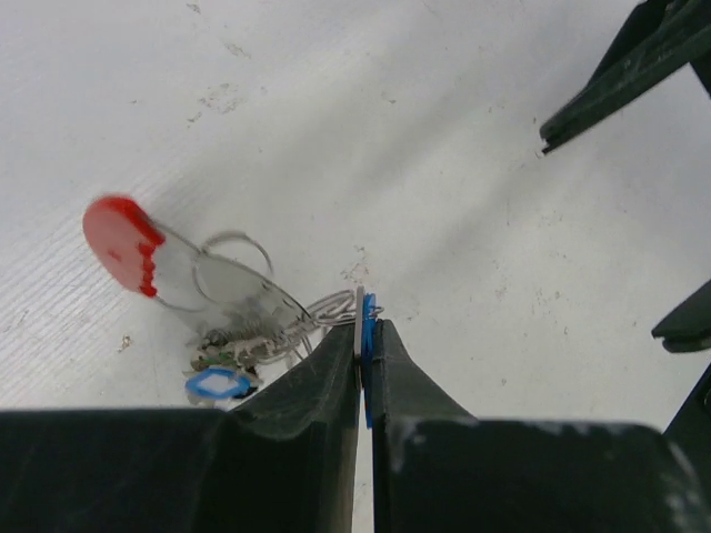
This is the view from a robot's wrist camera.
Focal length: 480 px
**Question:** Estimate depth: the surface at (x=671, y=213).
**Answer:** The depth is 46.0 cm.

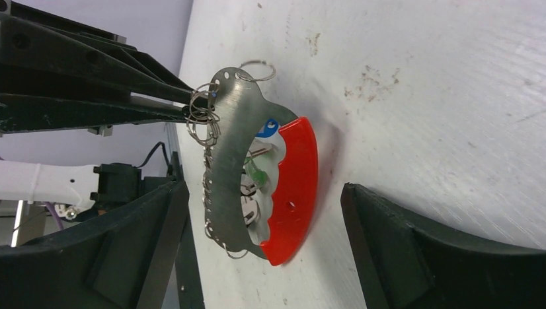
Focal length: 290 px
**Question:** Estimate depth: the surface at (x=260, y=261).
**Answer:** The depth is 24.7 cm.

